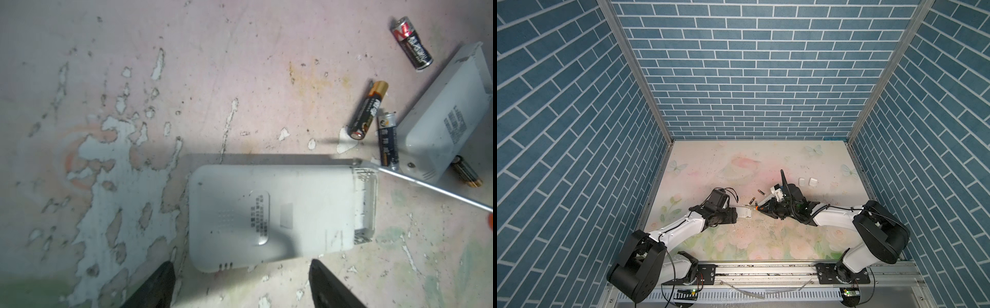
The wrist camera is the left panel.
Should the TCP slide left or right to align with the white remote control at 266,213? That's right.
